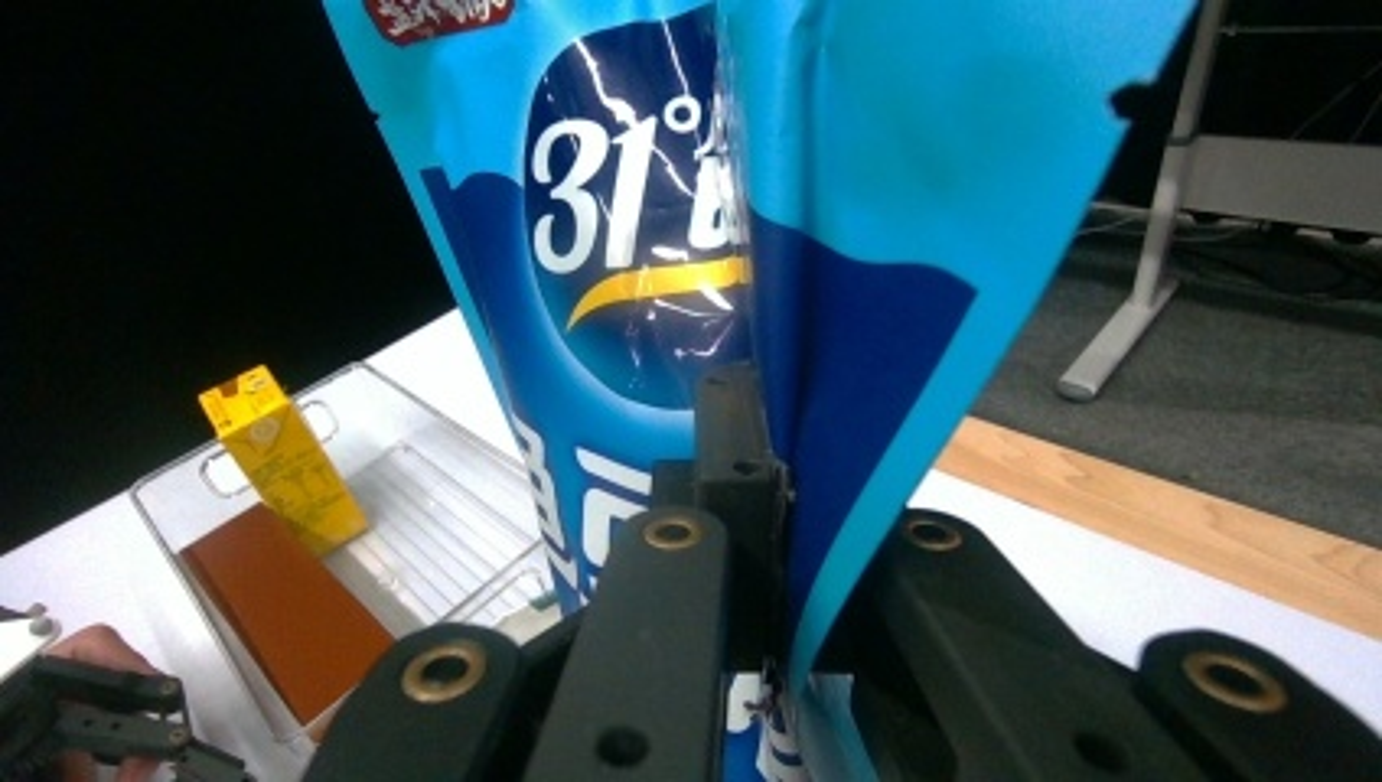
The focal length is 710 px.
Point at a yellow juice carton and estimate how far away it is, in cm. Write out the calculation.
Position in the image: (265, 434)
Edge pixels: (230, 382), (338, 545)
Size in the image = √((338 − 230)² + (545 − 382)²) = 196 px
Physical size ≈ 12.0 cm
Distance = focal length × physical size / size in the image = 710 × 12.0 / 196 = 43.5 cm
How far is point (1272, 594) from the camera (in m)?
0.35
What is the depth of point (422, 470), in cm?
51.4
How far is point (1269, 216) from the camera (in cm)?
135.9
